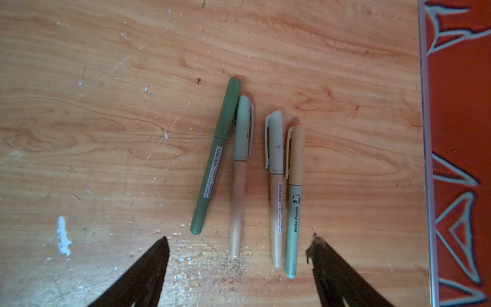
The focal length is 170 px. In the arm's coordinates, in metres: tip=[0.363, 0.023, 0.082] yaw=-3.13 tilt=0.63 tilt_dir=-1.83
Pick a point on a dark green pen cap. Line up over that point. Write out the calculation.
Dark green pen cap: at (231, 99)
Spot straight below the gripper: (223, 216)
Gap right in the picture ~ 0.004 m
Gap up in the picture ~ 0.102 m
Picture right, in the arm's axes = (cos(yaw), sin(yaw)) = (cos(-3.13), sin(-3.13)) = (-1.000, -0.012)
Picture up, in the arm's axes = (-sin(yaw), cos(yaw)) = (0.012, -1.000)
Move = gap right * picture right + gap up * picture up = 0.004 * (-1.000, -0.012) + 0.102 * (0.012, -1.000) = (-0.003, -0.102) m
Goal = tip + move = (0.363, 0.023) + (-0.003, -0.102) = (0.360, -0.079) m
Distance to move = sqrt((-0.003)**2 + (-0.102)**2) = 0.102 m
Lined up before moving (within 0.02 m)? 0.102 >= 0.02, so no
